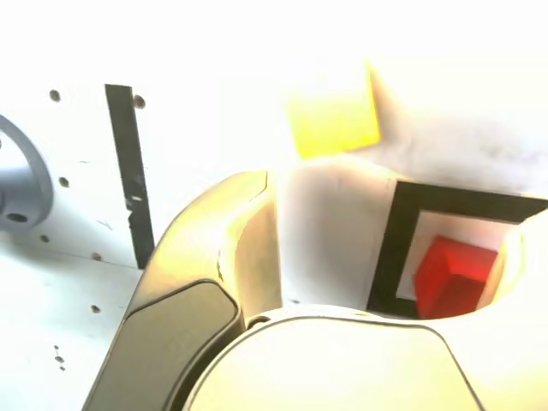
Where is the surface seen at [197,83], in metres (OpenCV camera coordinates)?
(-0.045, -0.075, 0.203)

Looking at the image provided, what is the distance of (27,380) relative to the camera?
16.32 inches

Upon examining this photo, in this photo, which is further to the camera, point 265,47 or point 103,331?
point 103,331

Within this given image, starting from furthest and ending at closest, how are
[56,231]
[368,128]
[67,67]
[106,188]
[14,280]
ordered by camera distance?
[14,280]
[56,231]
[106,188]
[67,67]
[368,128]

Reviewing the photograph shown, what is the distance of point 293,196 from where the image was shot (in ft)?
0.729

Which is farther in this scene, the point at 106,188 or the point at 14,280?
the point at 14,280

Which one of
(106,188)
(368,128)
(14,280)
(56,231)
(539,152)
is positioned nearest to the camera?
(368,128)

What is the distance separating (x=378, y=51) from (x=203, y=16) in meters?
0.098

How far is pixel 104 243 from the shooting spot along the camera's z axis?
0.916ft

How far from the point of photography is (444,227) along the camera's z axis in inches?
8.22

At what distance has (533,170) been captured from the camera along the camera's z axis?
184 millimetres

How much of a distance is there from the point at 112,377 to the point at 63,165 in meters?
0.241

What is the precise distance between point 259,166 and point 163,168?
70 millimetres

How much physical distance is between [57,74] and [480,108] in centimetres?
26.0

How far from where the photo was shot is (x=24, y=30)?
21.2cm

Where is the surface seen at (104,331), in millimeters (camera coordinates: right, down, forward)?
(-170, 127, 336)

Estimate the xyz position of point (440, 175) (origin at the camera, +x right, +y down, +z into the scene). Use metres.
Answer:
(0.099, -0.018, 0.196)

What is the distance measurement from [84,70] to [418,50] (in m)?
0.202

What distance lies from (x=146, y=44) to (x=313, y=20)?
0.328 feet

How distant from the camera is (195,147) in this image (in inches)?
8.73

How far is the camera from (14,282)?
33.1cm

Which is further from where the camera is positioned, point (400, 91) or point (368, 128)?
point (400, 91)

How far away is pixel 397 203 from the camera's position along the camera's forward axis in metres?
0.209
